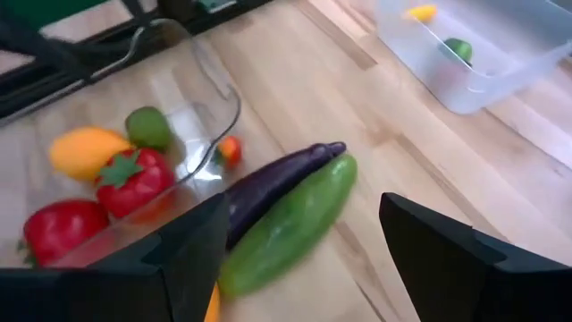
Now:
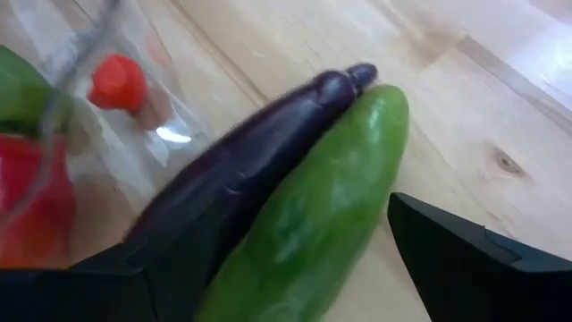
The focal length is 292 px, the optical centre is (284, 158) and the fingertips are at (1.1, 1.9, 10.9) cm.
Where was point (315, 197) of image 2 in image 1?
[298, 203]
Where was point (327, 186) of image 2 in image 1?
[305, 199]
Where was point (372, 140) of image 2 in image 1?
[333, 180]
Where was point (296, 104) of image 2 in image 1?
[298, 157]
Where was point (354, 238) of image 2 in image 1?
[314, 228]
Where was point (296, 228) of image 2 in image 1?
[287, 217]
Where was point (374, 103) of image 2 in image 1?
[338, 162]
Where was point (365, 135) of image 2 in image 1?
[330, 177]
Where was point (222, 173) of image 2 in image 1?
[257, 185]
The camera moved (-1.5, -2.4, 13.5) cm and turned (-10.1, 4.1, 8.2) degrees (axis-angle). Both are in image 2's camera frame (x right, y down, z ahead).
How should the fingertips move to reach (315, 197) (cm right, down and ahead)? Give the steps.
In image 1: (298, 203)
Lens distortion: small
Corrected for the turn = (298, 203) rotated by (10.1, -4.1, -8.2) degrees = (280, 150)
Disparity in y = 150 - 197 = -47 px
Pixels from centre = 150 - 158 = -8 px
Depth = (focal length * move down - pixels from centre * move ahead) / disparity = (292 * (-2.4) - (-8) * 13.5) / (-47) = (-700.8 - (-108)) / (-47) = -592.8 / (-47) = 12.6 cm
Right of the camera = (x - centre x) * depth / focal length = (315 - 284) * 12.6 / 292 = 1.3 cm
Down from the camera = (y - centre y) * depth / focal length = (197 - 158) * 12.6 / 292 = 1.7 cm
From the fingertips = (right, down, depth) - fingertips = (1.3, 1.7, 12.6) - (1.1, 1.9, 10.9) = (0.2, -0.2, 1.7) cm
Would the fingertips close on that exact spot? no
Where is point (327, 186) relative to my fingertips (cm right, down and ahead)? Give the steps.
In image 1: (305, 199)
Lens distortion: small
Corrected for the turn = (305, 199) rotated by (10.1, -4.1, -8.2) degrees = (286, 145)
Disparity in x = 286 - 327 = -41 px
Pixels from centre = 286 - 284 = 2 px
Depth = (focal length * move right - pixels from centre * move ahead) / disparity = (292 * (-1.5) - 2 * 13.5) / (-41) = (-438 - 27) / (-41) = -465 / (-41) = 11.3 cm
Right of the camera = (x - centre x) * depth / focal length = (327 - 284) * 11.3 / 292 = 1.7 cm
Down from the camera = (y - centre y) * depth / focal length = (186 - 158) * 11.3 / 292 = 1.1 cm
From the fingertips = (right, down, depth) - fingertips = (1.7, 1.1, 11.3) - (1.1, 1.9, 10.9) = (0.6, -0.8, 0.4) cm
Would the fingertips close on that exact spot? maybe
